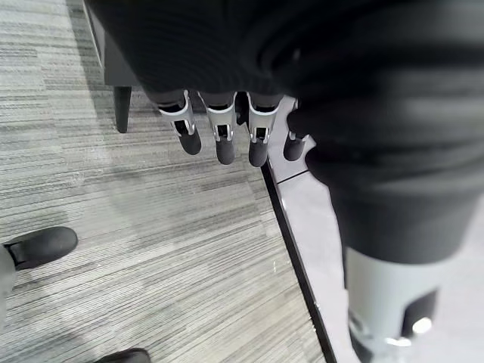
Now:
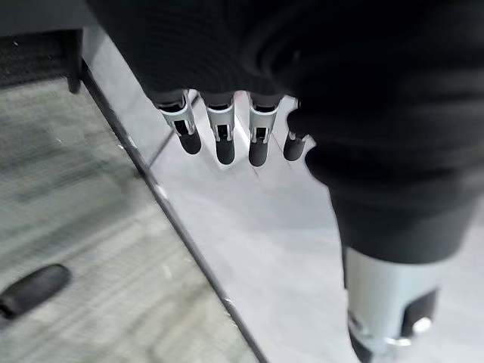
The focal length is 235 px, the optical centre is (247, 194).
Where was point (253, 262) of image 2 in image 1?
hidden
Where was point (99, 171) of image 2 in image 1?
[245, 179]
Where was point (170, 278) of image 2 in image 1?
[275, 272]
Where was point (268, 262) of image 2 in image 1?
hidden
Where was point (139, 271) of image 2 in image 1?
[257, 260]
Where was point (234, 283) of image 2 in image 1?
[330, 289]
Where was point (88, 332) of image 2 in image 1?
[224, 295]
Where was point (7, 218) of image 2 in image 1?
[194, 199]
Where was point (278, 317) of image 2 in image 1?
hidden
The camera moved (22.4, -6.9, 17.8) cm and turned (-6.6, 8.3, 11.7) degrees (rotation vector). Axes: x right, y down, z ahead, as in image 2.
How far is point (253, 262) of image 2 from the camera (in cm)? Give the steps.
Match in image 1: hidden, so can't triangulate
Depth by eye ≈ 48.1 cm
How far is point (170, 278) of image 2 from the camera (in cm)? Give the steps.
Match in image 1: (275, 272)
Lens distortion: small
Without the rotation = (275, 272) rotated by (6.6, -8.3, -11.7) degrees = (253, 239)
Parallax in x = 253 − 170 = 83 px
Pixels from centre = 253 − 247 = 6 px
Depth = (focal length × move right − pixels from centre × move ahead) ÷ parallax = (235 × 22.4 − 6 × 17.8) ÷ 83 = (5264 − 106.8) ÷ 83 = 5157.2 ÷ 83 = 62.1 cm
